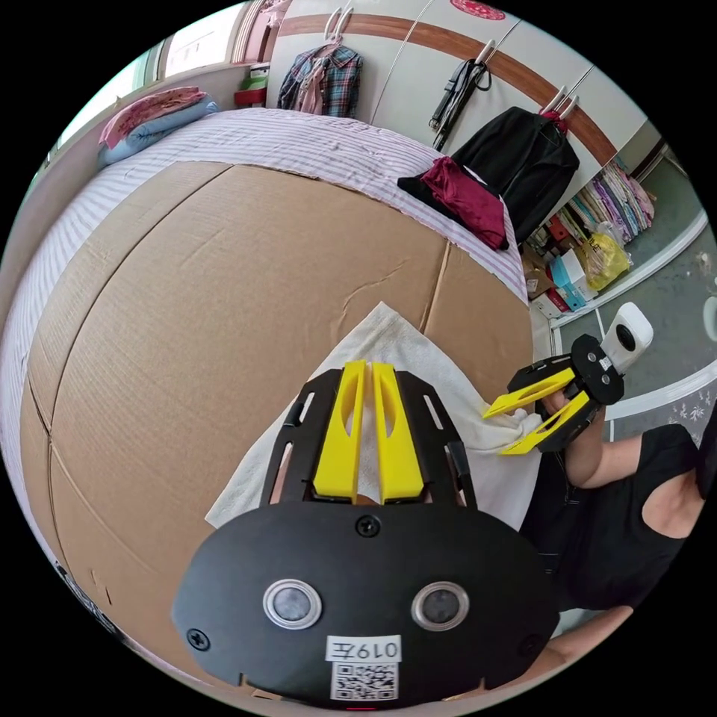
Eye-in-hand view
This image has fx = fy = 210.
Which is closer to where the photo was taken from, the spot at x=244, y=346 or the spot at x=237, y=214? Format: JSON Answer: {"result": "spot at x=244, y=346"}
Check the photo: how much farther is the spot at x=282, y=199 than the spot at x=174, y=370 (m)? No need to be exact. Format: JSON Answer: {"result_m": 0.13}
What depth does the camera see the spot at x=386, y=342 at (m)? No need to be exact. Format: JSON Answer: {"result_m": 0.30}
Depth to the spot at x=541, y=298, please. Measure in m. No need to be exact. Format: JSON Answer: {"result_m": 1.82}
Could you estimate how far the spot at x=532, y=287 is from the camera (m)? No need to be exact. Format: JSON Answer: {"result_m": 1.76}
Estimate how far the spot at x=386, y=342 lies from the spot at x=244, y=346 in the physical scene. Measure in m. No need to be exact. Format: JSON Answer: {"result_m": 0.20}
